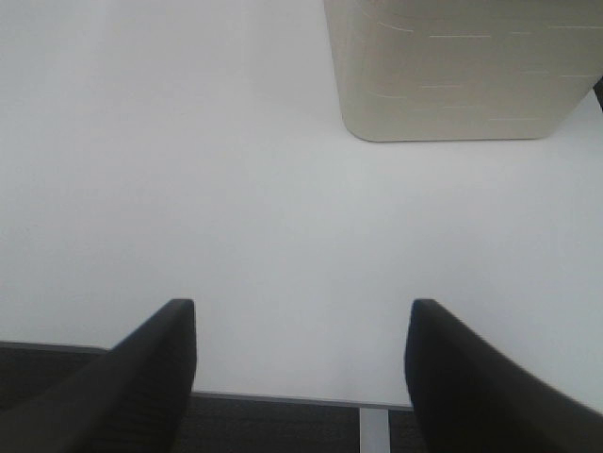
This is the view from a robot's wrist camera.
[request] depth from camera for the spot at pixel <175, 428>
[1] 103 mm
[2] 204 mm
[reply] 1
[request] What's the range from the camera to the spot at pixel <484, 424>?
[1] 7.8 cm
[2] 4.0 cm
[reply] 1
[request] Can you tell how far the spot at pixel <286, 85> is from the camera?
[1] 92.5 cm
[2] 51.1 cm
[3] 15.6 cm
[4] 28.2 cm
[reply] 2
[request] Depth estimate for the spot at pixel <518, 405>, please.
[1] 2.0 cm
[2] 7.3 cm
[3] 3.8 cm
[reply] 2
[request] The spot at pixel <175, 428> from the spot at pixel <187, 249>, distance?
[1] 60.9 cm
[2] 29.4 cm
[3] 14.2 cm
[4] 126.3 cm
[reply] 2
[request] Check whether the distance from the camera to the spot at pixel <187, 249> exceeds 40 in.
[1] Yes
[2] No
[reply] 2
